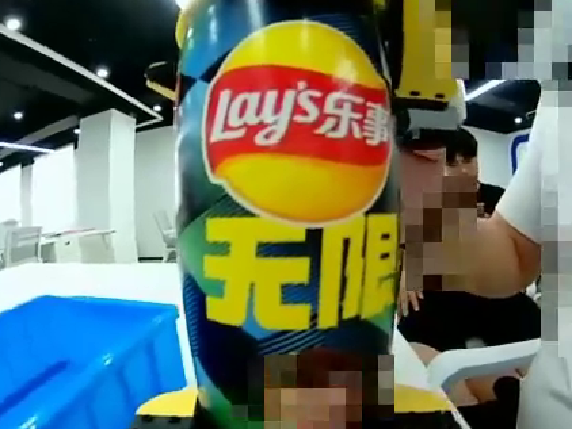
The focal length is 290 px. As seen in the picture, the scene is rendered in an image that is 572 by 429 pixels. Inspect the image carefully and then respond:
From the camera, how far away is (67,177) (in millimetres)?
3986

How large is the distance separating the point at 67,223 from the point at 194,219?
5336 mm

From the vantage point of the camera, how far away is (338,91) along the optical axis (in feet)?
0.176

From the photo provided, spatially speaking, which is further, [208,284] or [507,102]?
[507,102]

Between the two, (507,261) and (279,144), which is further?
(507,261)

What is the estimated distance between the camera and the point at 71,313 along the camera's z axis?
19.9 centimetres

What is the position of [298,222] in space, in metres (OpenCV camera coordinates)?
(0.002, 0.002, 0.054)

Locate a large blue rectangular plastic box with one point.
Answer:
(26, 391)

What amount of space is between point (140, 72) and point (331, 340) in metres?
4.095

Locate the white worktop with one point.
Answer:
(38, 283)

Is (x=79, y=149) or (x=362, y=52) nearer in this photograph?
(x=362, y=52)

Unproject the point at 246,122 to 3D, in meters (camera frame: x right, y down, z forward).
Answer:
(-0.008, -0.018, 0.054)

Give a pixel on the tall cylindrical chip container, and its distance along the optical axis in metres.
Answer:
[286,209], 0.055 metres

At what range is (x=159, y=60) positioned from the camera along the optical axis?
9.611ft

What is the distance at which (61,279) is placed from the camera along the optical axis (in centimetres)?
55.6

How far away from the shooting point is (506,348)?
12.97 inches

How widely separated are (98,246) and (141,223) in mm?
1411

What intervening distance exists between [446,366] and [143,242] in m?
4.958

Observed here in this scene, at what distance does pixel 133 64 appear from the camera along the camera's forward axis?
9.398 feet

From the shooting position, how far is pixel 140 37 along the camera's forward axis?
2.382 metres
